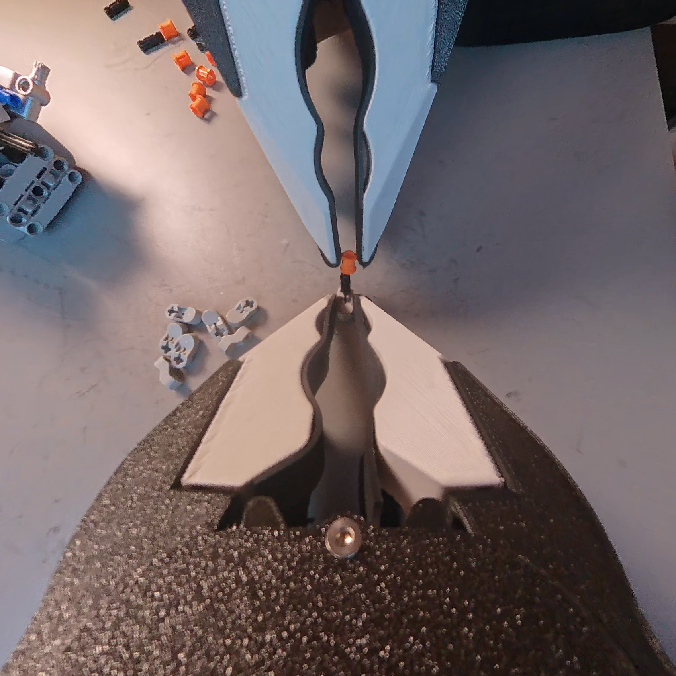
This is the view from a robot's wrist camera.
> depth from camera for point (x=9, y=466)
In inches, please. Number only.
5.8
> Depth of point (x=644, y=345) from the viewer? In inches, please. Number only.
5.6
> Need the farther of point (x=318, y=208) and point (x=144, y=595) from the camera.
point (x=318, y=208)
> Distance of point (x=92, y=96) from the lens? In inches, please. Number only.
7.4
> Of point (x=79, y=555) and point (x=347, y=284), which one is farther from the camera?
point (x=347, y=284)
> Estimate how far point (x=144, y=595) lies from point (x=79, y=555) in the physical scene. In inches, please. Number only.
0.7
> Now find how far point (x=318, y=208) is from point (x=92, y=96). In inches, please. Number only.
6.9
